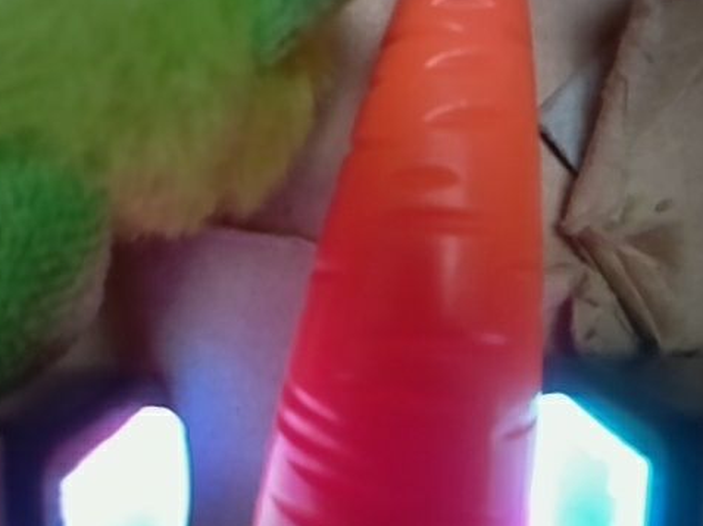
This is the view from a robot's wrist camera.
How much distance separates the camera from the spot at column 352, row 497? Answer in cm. Approximately 4.4 cm.
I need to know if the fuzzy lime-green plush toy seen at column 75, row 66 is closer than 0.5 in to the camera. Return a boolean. false
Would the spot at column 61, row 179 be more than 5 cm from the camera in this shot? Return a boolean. false
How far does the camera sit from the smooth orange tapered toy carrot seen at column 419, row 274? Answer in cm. Roughly 4.5 cm from the viewpoint.
